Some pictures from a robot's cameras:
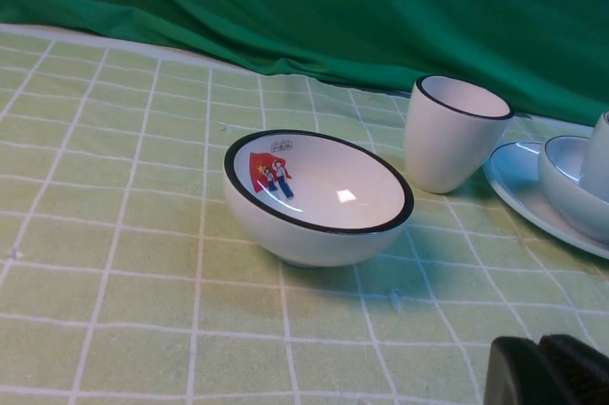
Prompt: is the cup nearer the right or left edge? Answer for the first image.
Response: right

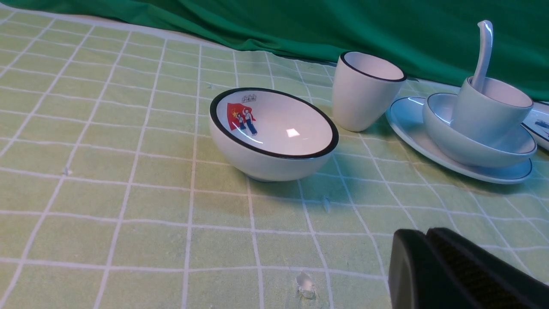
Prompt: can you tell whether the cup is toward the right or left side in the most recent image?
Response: right

